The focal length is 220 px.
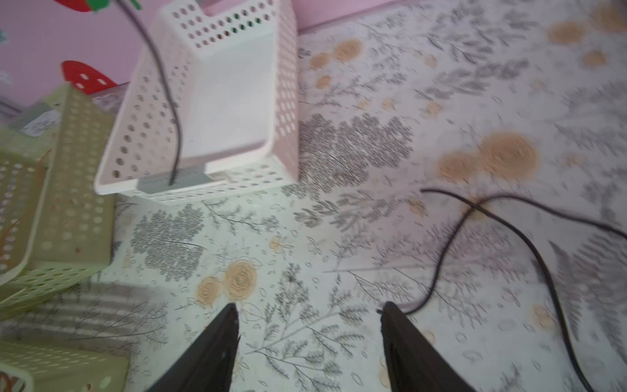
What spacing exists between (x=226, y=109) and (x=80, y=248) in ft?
0.807

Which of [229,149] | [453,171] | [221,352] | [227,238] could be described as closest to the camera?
[221,352]

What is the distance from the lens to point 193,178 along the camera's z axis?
0.626 ft

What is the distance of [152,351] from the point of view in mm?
236

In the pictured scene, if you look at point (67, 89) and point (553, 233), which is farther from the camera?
point (67, 89)

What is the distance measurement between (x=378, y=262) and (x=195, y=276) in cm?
20.2

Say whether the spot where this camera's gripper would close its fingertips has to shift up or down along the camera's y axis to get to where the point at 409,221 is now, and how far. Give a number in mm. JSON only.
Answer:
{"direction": "up", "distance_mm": 24}

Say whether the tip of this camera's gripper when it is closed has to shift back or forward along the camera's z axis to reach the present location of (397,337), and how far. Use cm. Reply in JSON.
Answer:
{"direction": "back", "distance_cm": 1.7}

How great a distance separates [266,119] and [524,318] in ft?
1.017

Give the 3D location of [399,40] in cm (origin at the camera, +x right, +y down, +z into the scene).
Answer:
(11.4, -17.9, 27.8)

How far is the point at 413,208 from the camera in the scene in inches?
8.05

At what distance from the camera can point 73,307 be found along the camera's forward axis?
293mm

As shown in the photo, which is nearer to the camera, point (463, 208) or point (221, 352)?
point (221, 352)

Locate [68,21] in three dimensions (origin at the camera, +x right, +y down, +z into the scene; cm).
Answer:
(-43.0, -28.1, 38.9)

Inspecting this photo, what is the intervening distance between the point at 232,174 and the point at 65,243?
0.228m

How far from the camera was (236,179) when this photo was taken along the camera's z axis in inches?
8.74

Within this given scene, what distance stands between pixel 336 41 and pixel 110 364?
446 mm

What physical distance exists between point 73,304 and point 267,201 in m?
0.303

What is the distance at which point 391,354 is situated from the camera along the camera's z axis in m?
0.083

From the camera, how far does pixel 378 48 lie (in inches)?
11.17

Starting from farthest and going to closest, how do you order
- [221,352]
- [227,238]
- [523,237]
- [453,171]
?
[227,238] > [453,171] > [523,237] > [221,352]

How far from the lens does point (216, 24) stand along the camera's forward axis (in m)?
0.349

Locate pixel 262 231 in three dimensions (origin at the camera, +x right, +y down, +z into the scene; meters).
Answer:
(-0.053, 0.042, 0.245)

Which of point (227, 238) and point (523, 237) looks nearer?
point (523, 237)

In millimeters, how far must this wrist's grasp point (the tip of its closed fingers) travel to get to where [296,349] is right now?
129

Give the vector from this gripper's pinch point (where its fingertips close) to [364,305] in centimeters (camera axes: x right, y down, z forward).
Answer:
(4.8, 4.2, 9.5)

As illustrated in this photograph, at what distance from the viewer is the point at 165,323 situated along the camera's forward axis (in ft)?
0.798
